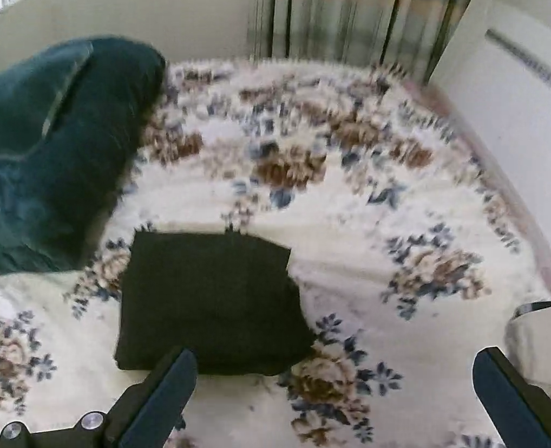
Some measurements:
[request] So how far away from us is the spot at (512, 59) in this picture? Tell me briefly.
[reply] From the lens, the spot at (512, 59) is about 79.4 centimetres away.
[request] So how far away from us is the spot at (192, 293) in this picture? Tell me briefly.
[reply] From the lens, the spot at (192, 293) is about 53.6 centimetres away.
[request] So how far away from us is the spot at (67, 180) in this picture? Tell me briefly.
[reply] From the lens, the spot at (67, 180) is about 57.8 centimetres away.
